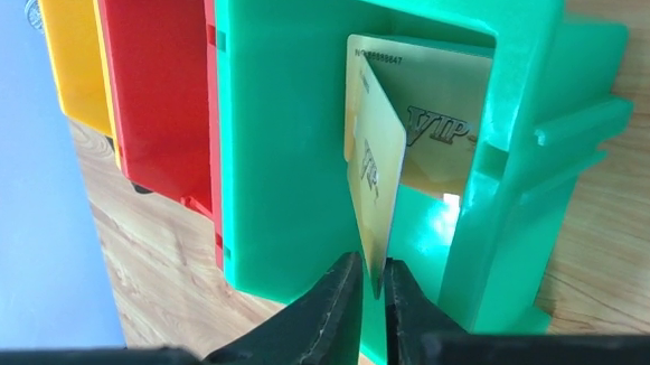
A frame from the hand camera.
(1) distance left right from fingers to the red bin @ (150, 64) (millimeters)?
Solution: left by 128
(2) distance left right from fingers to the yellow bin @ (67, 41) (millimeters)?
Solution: left by 220
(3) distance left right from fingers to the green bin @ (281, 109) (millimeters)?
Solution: left by 37
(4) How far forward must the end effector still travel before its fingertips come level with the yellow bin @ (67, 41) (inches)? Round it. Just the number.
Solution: 9
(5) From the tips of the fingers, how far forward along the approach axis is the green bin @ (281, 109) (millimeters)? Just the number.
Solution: 67
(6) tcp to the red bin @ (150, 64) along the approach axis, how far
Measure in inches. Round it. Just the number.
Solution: 6
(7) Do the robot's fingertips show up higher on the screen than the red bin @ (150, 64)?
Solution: no
